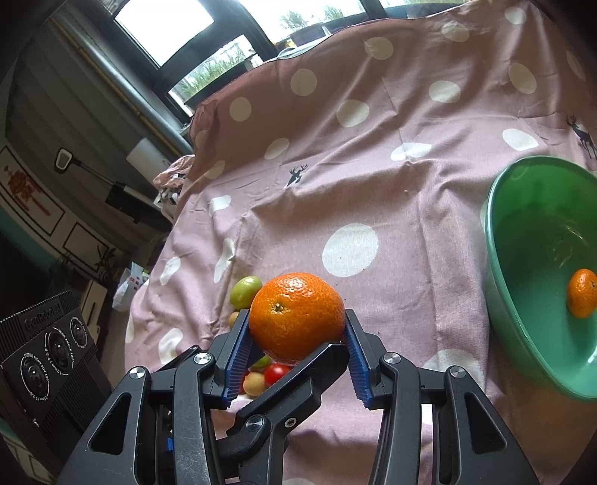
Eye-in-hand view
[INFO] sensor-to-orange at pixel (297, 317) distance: 9.5 cm
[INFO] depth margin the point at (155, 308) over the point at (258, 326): 28.4 cm
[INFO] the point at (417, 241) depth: 21.0 cm
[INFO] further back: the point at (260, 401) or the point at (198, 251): the point at (198, 251)
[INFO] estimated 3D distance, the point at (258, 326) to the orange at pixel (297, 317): 1.9 cm
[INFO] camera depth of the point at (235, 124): 53.9 cm
